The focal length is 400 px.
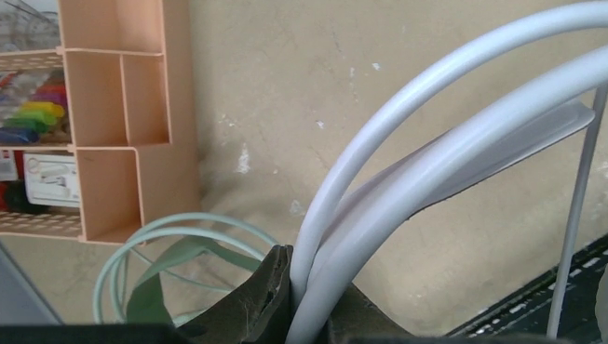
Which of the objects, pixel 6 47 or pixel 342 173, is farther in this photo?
pixel 6 47

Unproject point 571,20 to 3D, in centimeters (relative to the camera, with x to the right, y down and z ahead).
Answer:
(6.2, -3.5, 9.0)

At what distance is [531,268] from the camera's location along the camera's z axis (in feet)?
1.089

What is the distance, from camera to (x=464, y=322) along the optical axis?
0.355 m

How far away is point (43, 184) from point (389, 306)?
0.375 metres

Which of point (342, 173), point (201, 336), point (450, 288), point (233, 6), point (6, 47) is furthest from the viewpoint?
point (6, 47)

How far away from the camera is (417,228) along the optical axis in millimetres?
358

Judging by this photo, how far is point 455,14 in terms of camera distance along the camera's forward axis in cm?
32.6

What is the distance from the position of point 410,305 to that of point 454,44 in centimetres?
23.8

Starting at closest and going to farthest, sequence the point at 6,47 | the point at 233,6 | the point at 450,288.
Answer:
the point at 450,288 → the point at 233,6 → the point at 6,47

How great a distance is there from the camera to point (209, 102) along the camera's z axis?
404 mm

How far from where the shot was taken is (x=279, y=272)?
111 mm

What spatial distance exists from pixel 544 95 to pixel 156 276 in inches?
12.57

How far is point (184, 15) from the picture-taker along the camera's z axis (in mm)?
389

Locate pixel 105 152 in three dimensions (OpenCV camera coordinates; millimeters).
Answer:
(-180, -17, 375)

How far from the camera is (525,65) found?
1.031ft

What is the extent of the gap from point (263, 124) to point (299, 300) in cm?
30.3

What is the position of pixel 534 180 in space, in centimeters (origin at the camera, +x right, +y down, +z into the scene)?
(19.4, 0.7, 32.2)

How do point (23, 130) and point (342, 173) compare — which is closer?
point (342, 173)

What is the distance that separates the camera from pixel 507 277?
0.339 metres

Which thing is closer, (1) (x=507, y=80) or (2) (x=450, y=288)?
(1) (x=507, y=80)

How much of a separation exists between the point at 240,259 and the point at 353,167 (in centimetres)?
23.1

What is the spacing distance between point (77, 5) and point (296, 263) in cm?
34.9
